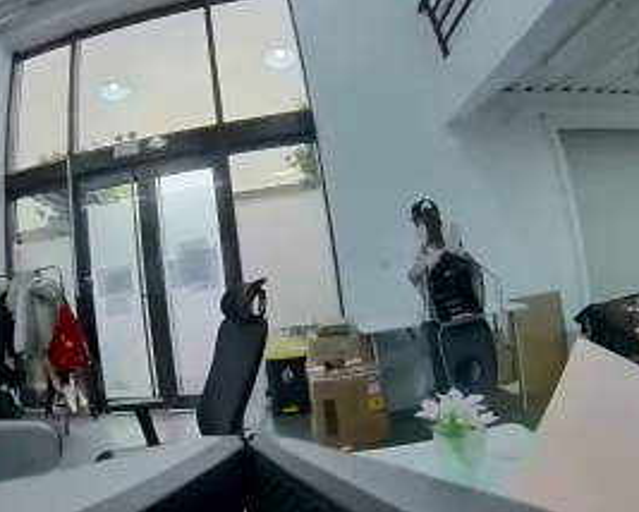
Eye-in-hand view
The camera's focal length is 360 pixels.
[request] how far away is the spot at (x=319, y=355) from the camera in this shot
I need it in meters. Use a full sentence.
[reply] The spot at (x=319, y=355) lies at roughly 2.682m from the camera.
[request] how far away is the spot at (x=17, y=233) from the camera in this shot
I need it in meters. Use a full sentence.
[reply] The spot at (x=17, y=233) lies at roughly 3.081m from the camera.
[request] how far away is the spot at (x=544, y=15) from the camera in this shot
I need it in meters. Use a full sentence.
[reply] The spot at (x=544, y=15) lies at roughly 1.765m from the camera.
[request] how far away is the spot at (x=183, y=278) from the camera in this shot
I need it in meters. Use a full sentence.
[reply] The spot at (x=183, y=278) lies at roughly 3.261m from the camera.
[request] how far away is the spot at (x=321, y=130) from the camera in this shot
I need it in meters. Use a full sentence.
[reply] The spot at (x=321, y=130) lies at roughly 3.258m from the camera.
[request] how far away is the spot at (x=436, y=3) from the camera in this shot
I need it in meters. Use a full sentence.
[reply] The spot at (x=436, y=3) lies at roughly 3.064m from the camera.
